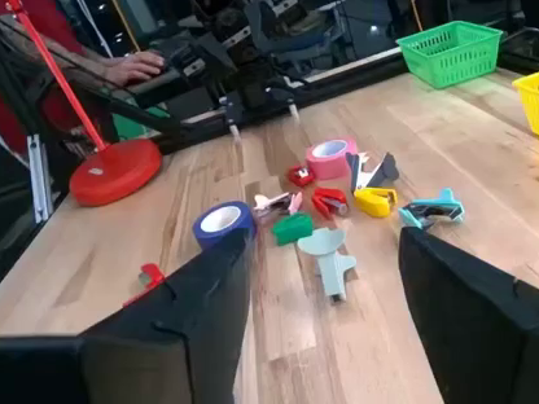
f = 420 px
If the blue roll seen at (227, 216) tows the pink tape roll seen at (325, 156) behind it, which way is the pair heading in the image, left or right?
left
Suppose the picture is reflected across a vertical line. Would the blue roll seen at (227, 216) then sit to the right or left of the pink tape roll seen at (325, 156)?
right
